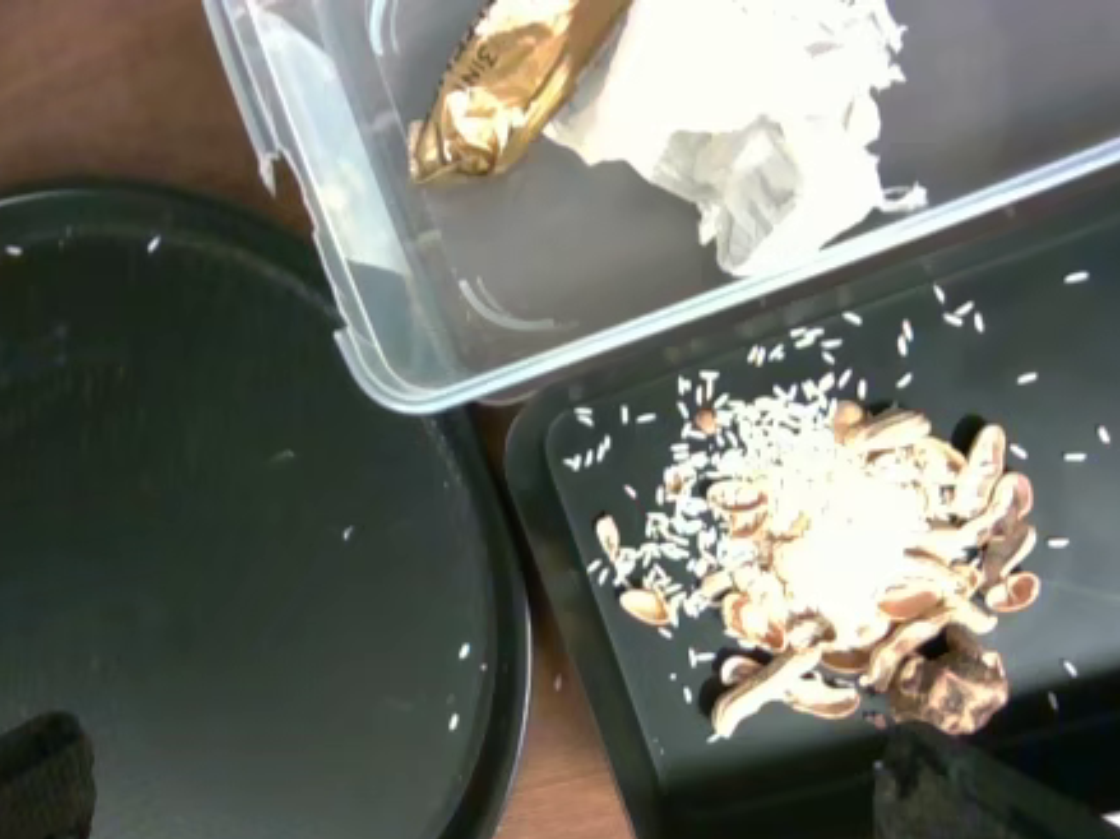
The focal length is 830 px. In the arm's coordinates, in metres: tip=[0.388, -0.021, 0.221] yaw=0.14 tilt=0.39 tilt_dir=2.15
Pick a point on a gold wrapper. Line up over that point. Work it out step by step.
Gold wrapper: pixel (534, 39)
Spot straight below the gripper: (586, 505)
Error right in the picture ≈ -0.020 m
Error up in the picture ≈ 0.162 m
Picture right, in the arm's axes = (cos(yaw), sin(yaw)) = (cos(0.14), sin(0.14)) = (0.990, 0.140)
Picture up, in the arm's axes = (-sin(yaw), cos(yaw)) = (-0.140, 0.990)
Move = error right × picture right + error up × picture up = -0.020 × (0.990, 0.140) + 0.162 × (-0.140, 0.990) = (-0.042, 0.158) m
New position = tip + move = (0.388, -0.021) + (-0.042, 0.158) = (0.346, 0.137) m
Length of the move = √((-0.042)² + 0.158²) = 0.163 m
Lined up before moving (within 0.02 m)? 0.163 ≥ 0.02, so no
